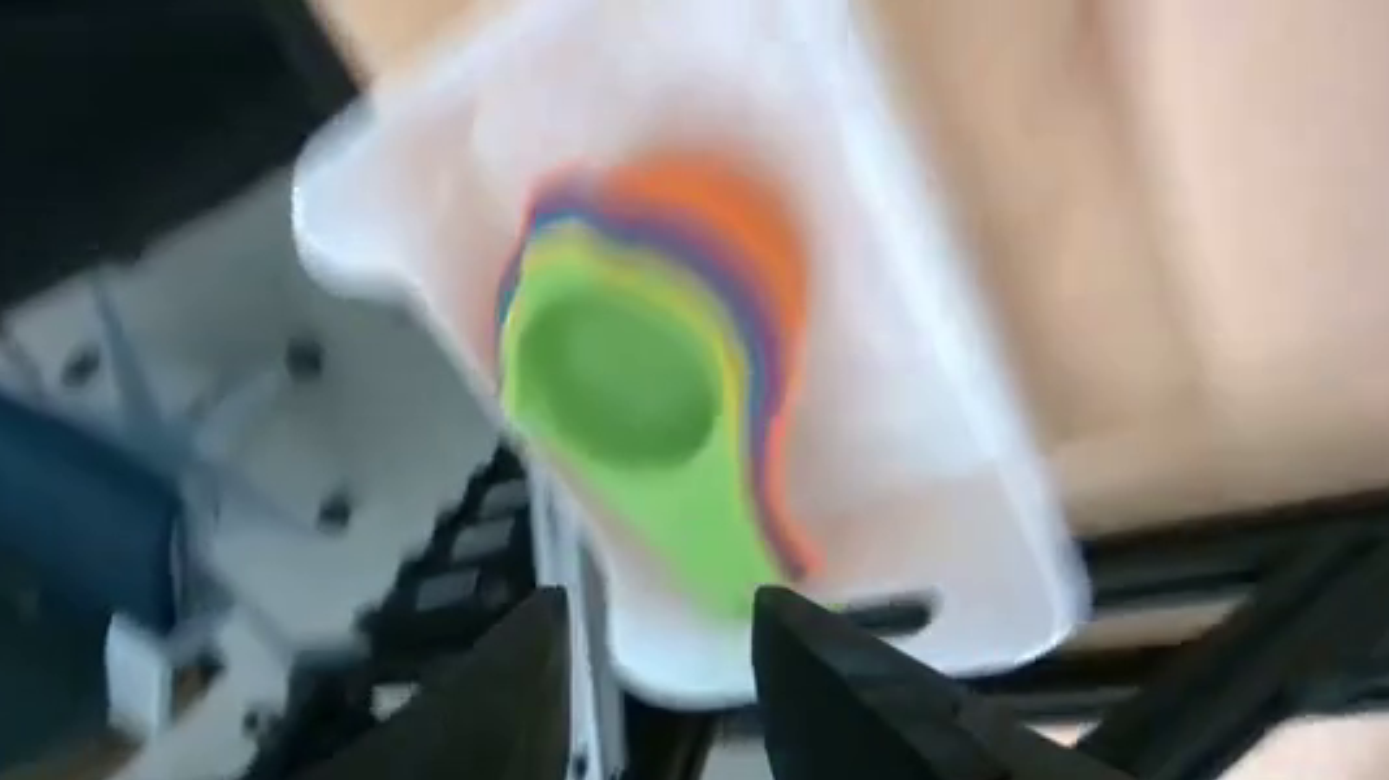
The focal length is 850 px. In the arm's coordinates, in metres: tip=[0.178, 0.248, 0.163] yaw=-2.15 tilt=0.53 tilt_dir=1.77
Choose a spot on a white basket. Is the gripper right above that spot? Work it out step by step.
White basket: at (589, 79)
Spot straight below the gripper: (878, 158)
Offset right in the image ~ -0.083 m
Offset up in the image ~ 0.012 m
Image right, in the arm's axes = (cos(yaw), sin(yaw)) = (cos(-2.15), sin(-2.15)) = (-0.547, -0.837)
Image up, in the arm's axes = (-sin(yaw), cos(yaw)) = (0.837, -0.547)
Move = offset right * image right + offset up * image up = -0.083 * (-0.547, -0.837) + 0.012 * (0.837, -0.547) = (0.055, 0.063) m
New position = tip + move = (0.178, 0.248) + (0.055, 0.063) = (0.233, 0.311) m
Length of the move = sqrt(0.055**2 + 0.063**2) = 0.084 m
Lined up (within 0.02 m)? 0.084 >= 0.02, so no
